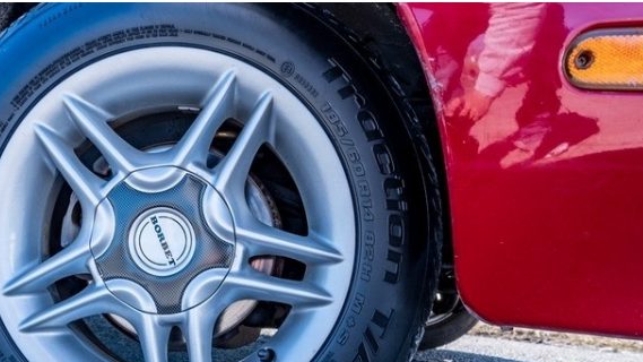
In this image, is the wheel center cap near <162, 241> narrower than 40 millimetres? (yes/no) no
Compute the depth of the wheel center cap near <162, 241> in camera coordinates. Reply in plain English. Looks like 926 millimetres.
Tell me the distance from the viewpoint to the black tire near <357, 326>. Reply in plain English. Close to 890 millimetres.
